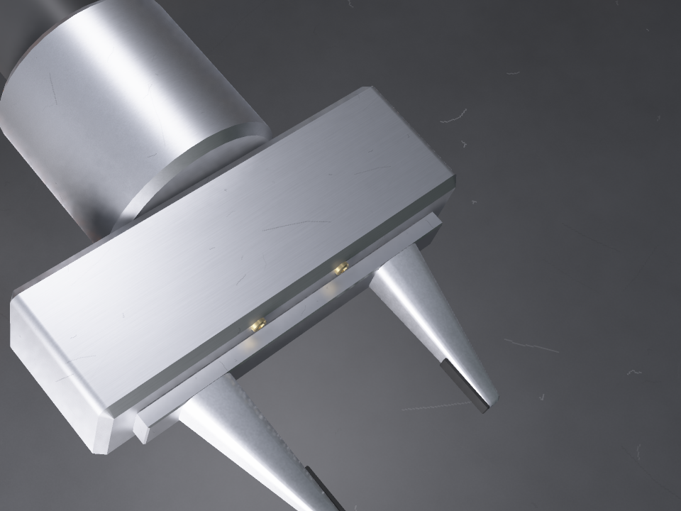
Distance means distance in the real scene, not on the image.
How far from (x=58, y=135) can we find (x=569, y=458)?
33.8cm

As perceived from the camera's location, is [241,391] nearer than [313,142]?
Yes

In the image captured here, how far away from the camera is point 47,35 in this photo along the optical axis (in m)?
0.358

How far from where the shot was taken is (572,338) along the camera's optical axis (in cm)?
61.9

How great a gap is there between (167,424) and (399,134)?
0.406ft

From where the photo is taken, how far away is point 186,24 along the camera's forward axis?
71.8cm

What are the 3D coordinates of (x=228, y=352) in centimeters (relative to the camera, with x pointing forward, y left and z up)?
(34.6, 3.3, -2.9)

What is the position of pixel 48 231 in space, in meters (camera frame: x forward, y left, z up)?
(0.647, 0.163, 0.013)

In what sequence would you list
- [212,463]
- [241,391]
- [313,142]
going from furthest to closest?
[212,463]
[313,142]
[241,391]

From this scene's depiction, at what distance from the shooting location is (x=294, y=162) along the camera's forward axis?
0.372m

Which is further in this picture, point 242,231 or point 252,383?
point 252,383

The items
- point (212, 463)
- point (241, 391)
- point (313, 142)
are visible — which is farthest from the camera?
point (212, 463)

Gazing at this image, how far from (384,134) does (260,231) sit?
5.9 cm

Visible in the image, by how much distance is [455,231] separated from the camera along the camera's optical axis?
25.59 inches

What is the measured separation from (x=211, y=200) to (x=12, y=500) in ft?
0.932

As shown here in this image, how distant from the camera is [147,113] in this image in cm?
34.9

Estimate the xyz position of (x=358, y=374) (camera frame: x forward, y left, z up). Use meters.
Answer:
(0.608, -0.009, -0.062)

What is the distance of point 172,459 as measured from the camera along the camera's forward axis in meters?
0.584

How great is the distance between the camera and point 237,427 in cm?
33.5

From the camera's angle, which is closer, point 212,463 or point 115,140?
point 115,140

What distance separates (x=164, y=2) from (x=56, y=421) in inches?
11.03

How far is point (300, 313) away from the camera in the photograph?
0.358 m

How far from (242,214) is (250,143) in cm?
2.5
